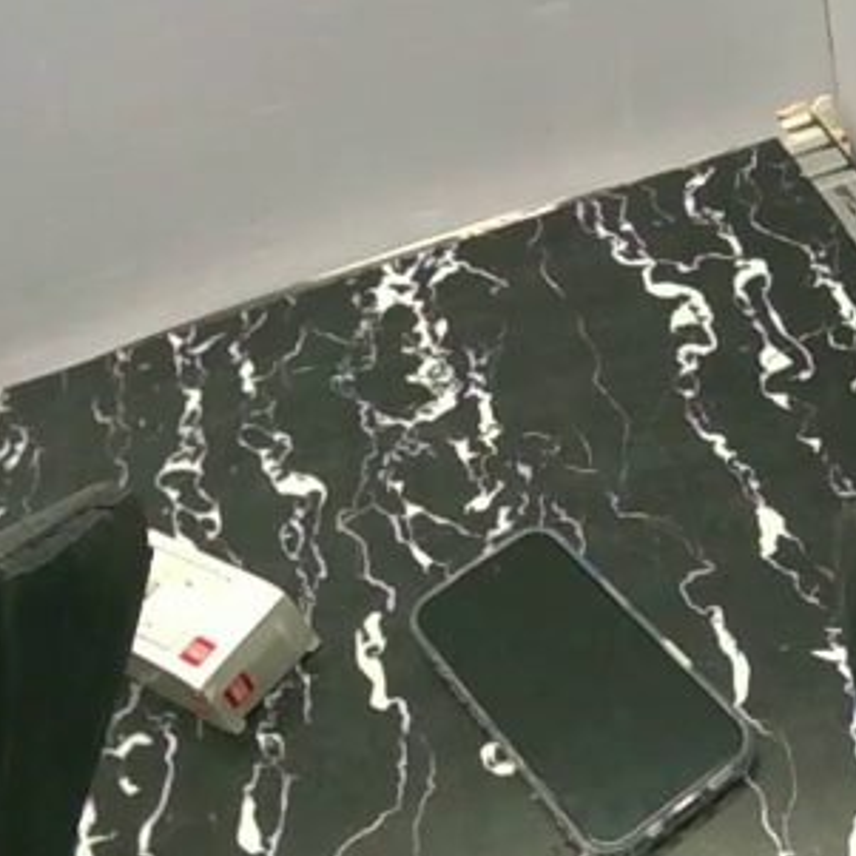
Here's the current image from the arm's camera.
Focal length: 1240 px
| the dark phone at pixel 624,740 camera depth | 45 centimeters. |
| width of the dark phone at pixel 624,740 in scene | 7 centimeters. |
